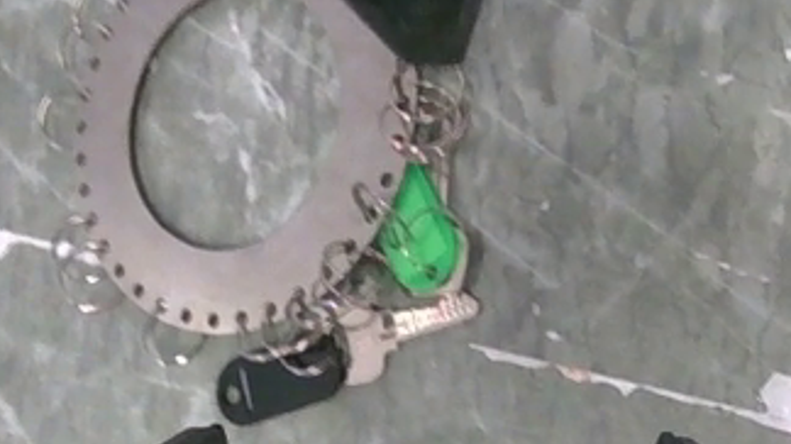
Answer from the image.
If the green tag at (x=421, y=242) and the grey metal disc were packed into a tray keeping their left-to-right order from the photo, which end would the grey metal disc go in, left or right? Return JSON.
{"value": "left"}
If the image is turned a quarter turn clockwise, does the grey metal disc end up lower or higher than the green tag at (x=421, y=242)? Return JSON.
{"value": "higher"}
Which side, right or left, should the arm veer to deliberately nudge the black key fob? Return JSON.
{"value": "left"}
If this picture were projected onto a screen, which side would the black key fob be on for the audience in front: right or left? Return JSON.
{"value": "left"}
